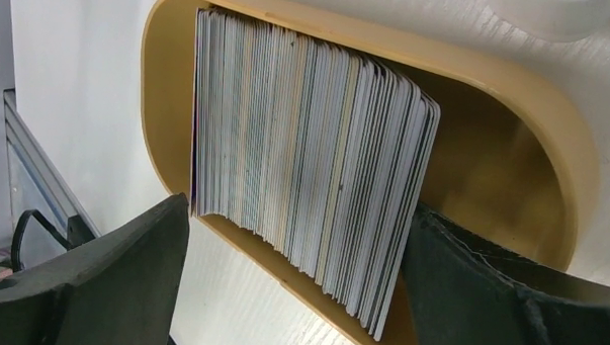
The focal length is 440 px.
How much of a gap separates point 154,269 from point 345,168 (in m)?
0.068

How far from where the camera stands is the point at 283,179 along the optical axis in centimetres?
16.7

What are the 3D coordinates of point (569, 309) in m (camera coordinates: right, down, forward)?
(0.033, 0.017, 0.056)

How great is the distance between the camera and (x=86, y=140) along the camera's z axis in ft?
1.275

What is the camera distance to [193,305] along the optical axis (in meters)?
0.330

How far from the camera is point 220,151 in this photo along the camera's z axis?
0.183m

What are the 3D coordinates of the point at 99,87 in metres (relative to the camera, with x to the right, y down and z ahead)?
(-0.165, -0.068, 0.344)

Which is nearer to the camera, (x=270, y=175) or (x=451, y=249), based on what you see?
(x=451, y=249)

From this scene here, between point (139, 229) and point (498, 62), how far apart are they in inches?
4.47

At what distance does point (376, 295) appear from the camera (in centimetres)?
15.3

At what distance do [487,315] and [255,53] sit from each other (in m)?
0.116

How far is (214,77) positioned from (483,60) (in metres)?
0.097

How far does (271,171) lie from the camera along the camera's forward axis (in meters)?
0.170

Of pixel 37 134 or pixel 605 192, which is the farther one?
pixel 37 134

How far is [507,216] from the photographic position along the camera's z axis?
15.0cm

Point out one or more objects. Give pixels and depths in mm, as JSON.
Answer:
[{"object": "tan oval tray", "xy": [485, 162], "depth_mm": 151}]

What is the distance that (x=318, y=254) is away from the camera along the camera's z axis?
0.166 m

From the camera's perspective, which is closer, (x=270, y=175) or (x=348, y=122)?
(x=348, y=122)
